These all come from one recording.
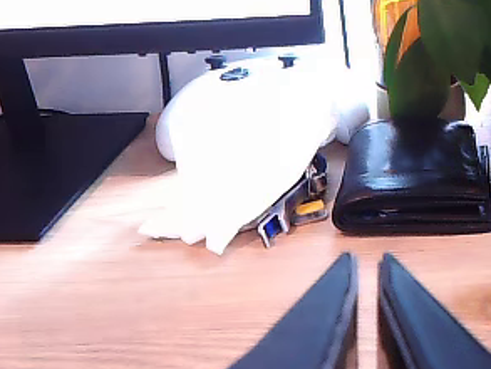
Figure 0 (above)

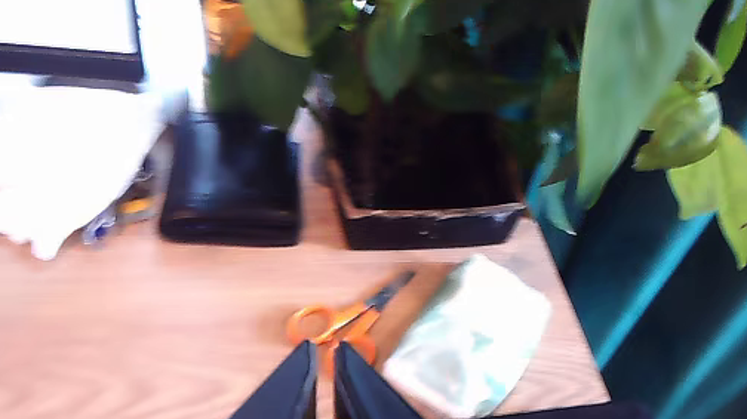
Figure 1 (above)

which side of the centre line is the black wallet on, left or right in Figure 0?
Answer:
right
